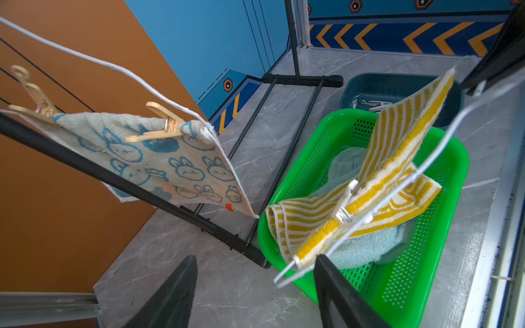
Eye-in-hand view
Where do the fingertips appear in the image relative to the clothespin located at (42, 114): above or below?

Below.

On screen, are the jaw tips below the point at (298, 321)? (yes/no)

No.

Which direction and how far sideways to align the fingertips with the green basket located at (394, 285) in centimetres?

23.0 centimetres to the right.

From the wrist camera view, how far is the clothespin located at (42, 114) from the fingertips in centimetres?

Around 28.4 centimetres.

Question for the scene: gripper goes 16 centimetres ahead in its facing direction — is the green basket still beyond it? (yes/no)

No.

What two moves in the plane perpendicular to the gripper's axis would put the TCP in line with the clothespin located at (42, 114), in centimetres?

24.1 centimetres to the left, then 3.9 centimetres up.

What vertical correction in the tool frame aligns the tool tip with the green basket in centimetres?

22.4 centimetres down.

